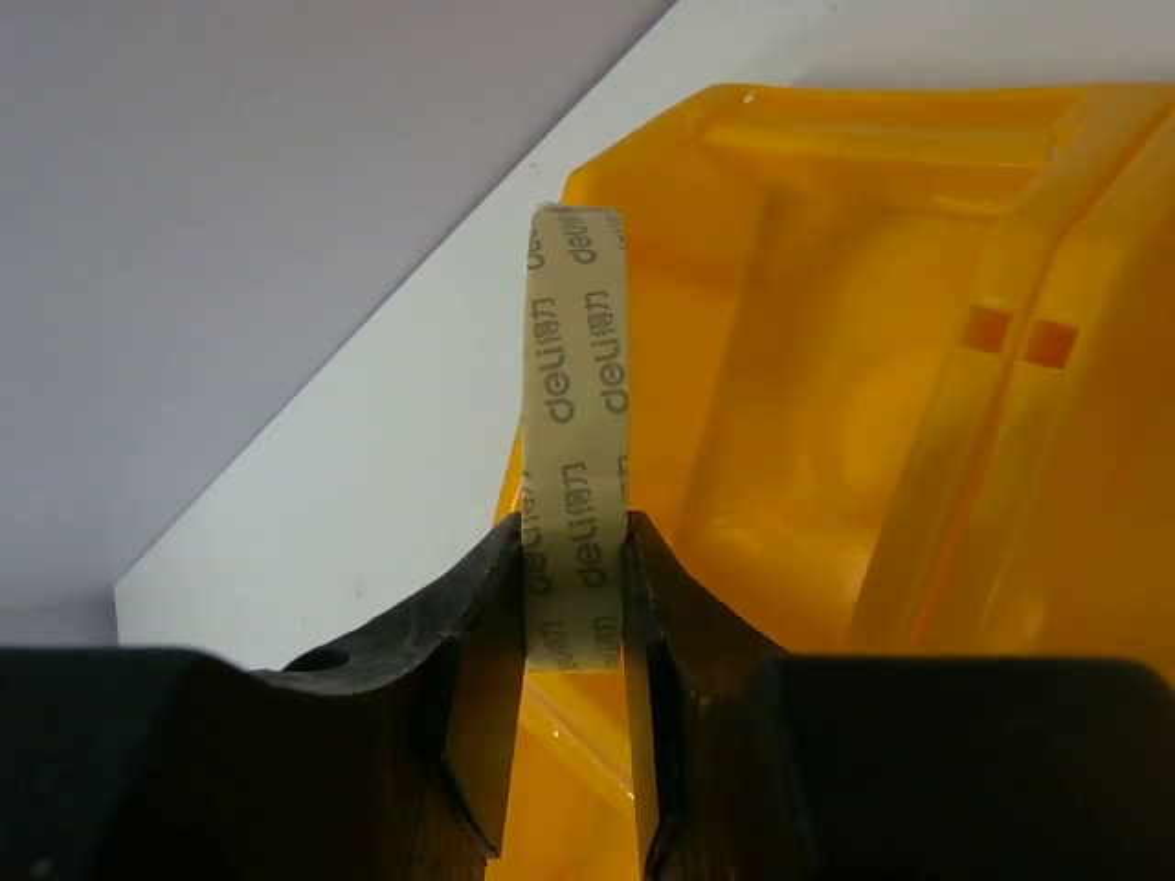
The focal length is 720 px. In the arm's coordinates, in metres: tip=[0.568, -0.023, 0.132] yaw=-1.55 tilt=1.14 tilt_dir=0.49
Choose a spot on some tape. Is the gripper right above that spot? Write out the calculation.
Tape: pixel (573, 503)
Spot straight below the gripper: (823, 515)
Gap right in the image ≈ 0.019 m (as if seen from straight overhead; perspective puts the point's pixel left of the landing spot)
Gap up in the image ≈ 0.006 m
Image right, in the arm's axes = (cos(yaw), sin(yaw)) = (cos(-1.55), sin(-1.55)) = (0.021, -1.000)
Image up, in the arm's axes = (-sin(yaw), cos(yaw)) = (1.000, 0.021)
Move = gap right × image right + gap up × image up = 0.019 × (0.021, -1.000) + 0.006 × (1.000, 0.021) = (0.006, -0.019) m
Target = tip + move = (0.568, -0.023) + (0.006, -0.019) = (0.574, -0.042) m
Distance to move = √(0.006² + (-0.019)²) = 0.01992 m
Lined up (within 0.02 m)? 0.01992 < 0.02, so yes
